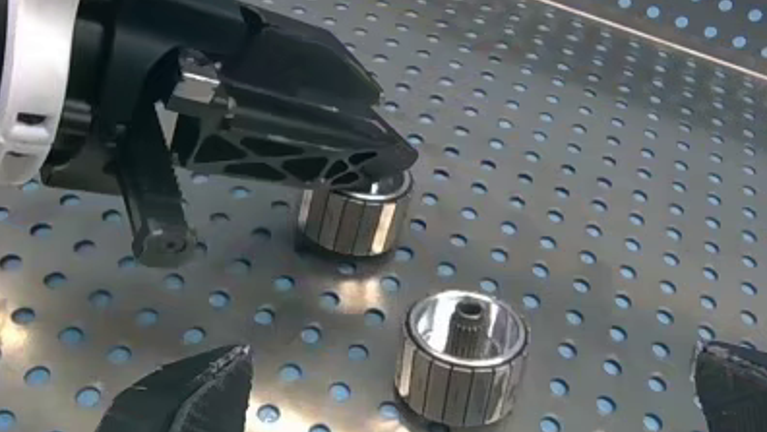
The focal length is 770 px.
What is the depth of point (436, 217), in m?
0.287
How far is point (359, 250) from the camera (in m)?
0.253
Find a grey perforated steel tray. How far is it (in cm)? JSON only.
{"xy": [676, 155], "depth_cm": 34.4}
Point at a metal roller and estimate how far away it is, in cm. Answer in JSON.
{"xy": [465, 339], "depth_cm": 21.9}
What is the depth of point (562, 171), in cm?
32.2
